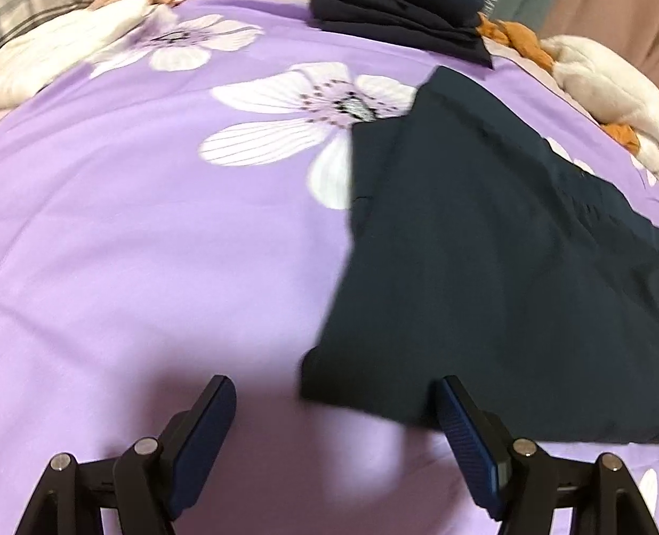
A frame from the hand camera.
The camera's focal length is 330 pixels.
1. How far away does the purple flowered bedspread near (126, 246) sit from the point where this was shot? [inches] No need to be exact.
6 in.
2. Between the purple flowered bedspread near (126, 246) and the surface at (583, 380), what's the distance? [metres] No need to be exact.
0.25 m.
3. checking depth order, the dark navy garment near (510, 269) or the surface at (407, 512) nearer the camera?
The surface at (407, 512).
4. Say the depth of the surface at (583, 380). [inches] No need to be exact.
5 in.
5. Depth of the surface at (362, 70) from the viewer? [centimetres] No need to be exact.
34 cm.
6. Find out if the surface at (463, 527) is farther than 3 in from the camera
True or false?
True.
